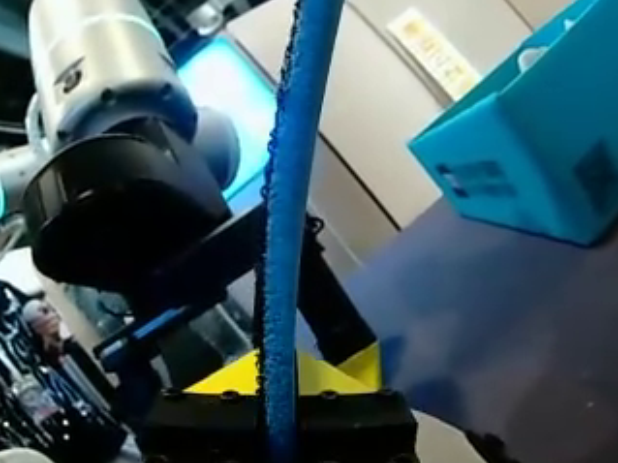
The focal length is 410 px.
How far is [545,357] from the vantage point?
22.0cm

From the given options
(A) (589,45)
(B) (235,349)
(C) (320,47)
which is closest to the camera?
(C) (320,47)

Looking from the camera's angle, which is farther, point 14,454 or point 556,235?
point 556,235

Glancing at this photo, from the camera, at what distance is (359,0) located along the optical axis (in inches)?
78.87

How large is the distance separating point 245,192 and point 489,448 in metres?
1.738

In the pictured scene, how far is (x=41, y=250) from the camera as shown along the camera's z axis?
0.129 metres

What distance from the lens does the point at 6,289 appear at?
1.010 meters

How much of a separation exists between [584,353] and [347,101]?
73.45 inches

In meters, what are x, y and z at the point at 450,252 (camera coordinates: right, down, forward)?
(0.188, 0.030, 0.519)

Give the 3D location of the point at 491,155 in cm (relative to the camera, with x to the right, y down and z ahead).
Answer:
(16.6, -6.6, 34.1)

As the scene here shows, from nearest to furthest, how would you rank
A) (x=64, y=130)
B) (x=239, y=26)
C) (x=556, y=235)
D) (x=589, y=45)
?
(x=64, y=130) < (x=589, y=45) < (x=556, y=235) < (x=239, y=26)

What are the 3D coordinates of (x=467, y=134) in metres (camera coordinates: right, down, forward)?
(0.151, -0.088, 0.356)

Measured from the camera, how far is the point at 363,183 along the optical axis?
1.900 metres

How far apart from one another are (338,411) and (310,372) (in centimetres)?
2.0

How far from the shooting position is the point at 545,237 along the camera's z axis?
343 mm

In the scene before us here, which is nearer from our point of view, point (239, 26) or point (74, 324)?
point (239, 26)

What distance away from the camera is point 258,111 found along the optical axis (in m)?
1.779

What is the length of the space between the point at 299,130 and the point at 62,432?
1192mm

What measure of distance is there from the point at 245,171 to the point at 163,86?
1.618m

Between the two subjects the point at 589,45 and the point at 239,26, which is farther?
the point at 239,26

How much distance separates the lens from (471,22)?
1.967 meters

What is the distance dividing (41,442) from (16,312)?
0.409 m

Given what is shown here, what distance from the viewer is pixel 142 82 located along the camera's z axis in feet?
0.645
